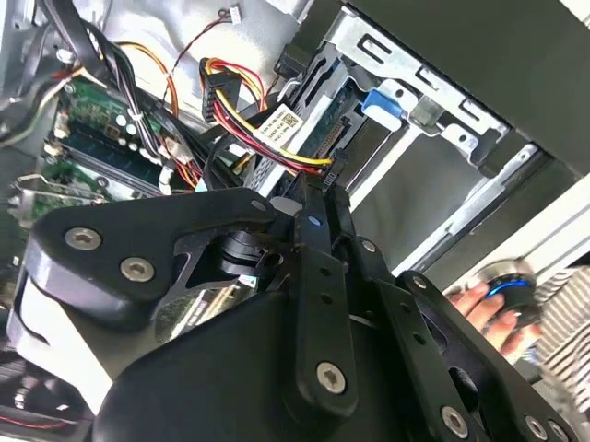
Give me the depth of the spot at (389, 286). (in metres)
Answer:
The spot at (389, 286) sits about 0.099 metres away.
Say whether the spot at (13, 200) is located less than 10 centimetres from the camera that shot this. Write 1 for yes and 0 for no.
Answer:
0
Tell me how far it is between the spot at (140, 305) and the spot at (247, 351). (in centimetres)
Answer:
About 2.1 centimetres.
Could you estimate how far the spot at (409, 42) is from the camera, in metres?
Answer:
Roughly 0.120 metres from the viewpoint.
